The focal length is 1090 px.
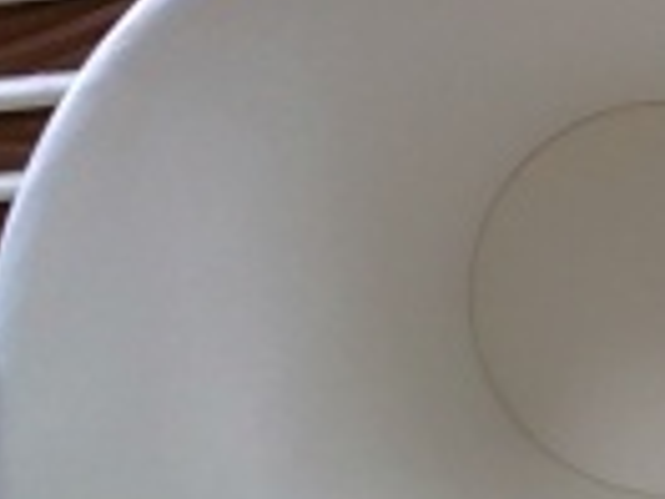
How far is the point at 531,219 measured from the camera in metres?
0.105

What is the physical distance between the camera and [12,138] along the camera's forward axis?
0.150 metres

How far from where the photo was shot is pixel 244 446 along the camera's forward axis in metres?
0.087

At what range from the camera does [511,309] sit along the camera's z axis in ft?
0.360

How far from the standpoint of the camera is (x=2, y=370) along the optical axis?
0.234ft

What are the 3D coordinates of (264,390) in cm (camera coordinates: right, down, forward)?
(-0.5, 1.1, 8.8)

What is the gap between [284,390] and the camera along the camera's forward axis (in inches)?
3.53

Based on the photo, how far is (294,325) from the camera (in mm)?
89

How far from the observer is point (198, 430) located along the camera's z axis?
0.084 m

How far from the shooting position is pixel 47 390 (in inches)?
2.90
